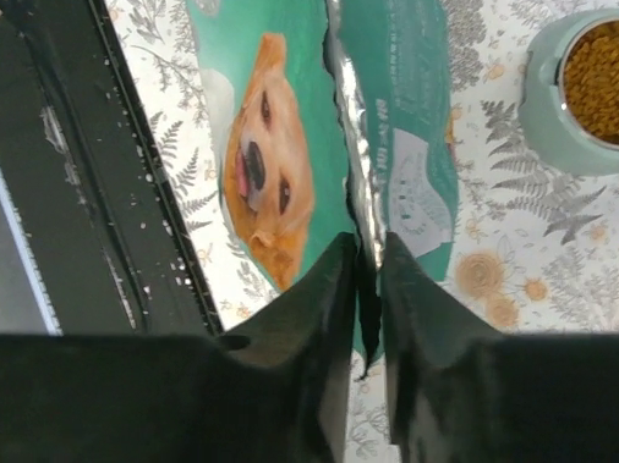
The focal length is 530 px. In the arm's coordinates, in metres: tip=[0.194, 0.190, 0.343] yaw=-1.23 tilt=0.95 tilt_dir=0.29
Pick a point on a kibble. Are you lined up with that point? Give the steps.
Kibble: at (615, 105)
Going straight down, the gripper lands at: (346, 223)
Error right in the image ≈ 0.248 m
Error up in the image ≈ 0.107 m
Image right, in the arm's axes = (cos(yaw), sin(yaw)) = (cos(-1.23), sin(-1.23)) = (0.334, -0.942)
Image up, in the arm's axes = (-sin(yaw), cos(yaw)) = (0.942, 0.334)
Move = error right * image right + error up * image up = 0.248 * (0.334, -0.942) + 0.107 * (0.942, 0.334) = (0.184, -0.198) m
New position = tip + move = (0.194, 0.190) + (0.184, -0.198) = (0.378, -0.008) m
Distance to move = sqrt(0.184^2 + (-0.198)^2) = 0.270 m
Lined up (within 0.02 m)? 0.270 >= 0.02, so no
